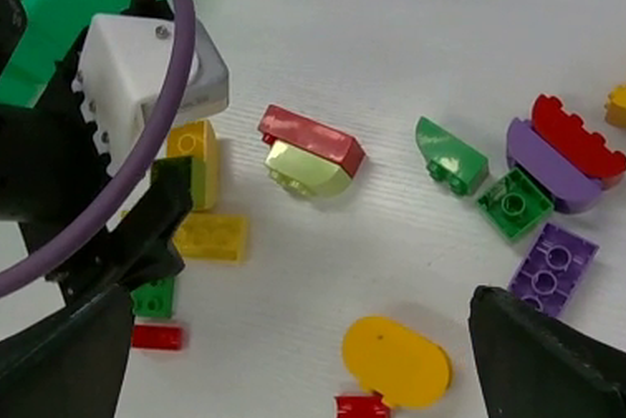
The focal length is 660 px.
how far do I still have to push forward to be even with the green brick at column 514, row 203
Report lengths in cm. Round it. 17 centimetres
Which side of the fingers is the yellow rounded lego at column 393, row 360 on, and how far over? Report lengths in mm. right 53 millimetres
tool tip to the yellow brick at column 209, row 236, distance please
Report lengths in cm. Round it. 29 centimetres
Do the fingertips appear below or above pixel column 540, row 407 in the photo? above
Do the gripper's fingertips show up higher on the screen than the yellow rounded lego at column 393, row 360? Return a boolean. true
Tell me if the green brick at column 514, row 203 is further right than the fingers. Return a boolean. true
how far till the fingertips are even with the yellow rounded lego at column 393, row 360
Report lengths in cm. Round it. 9 centimetres
